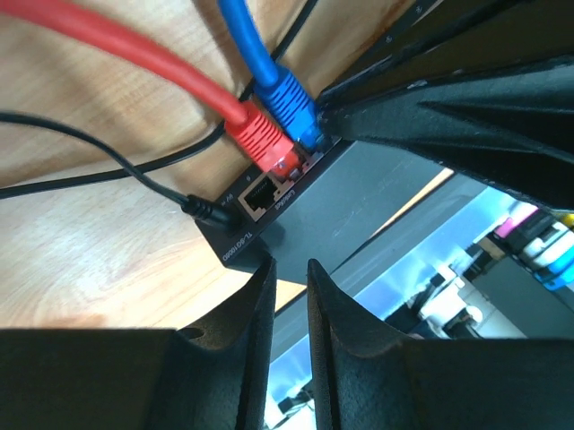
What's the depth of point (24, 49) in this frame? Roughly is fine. 7 cm
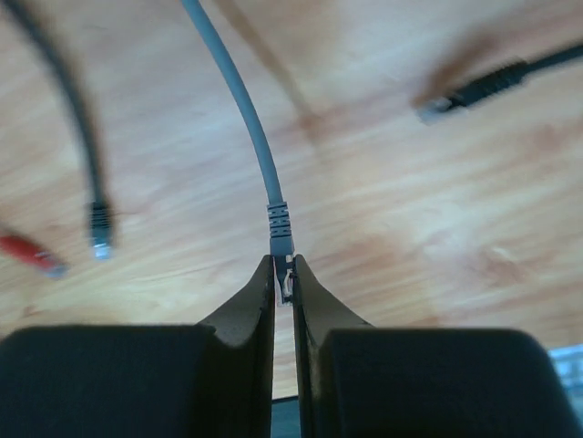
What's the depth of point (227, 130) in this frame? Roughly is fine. 18 cm
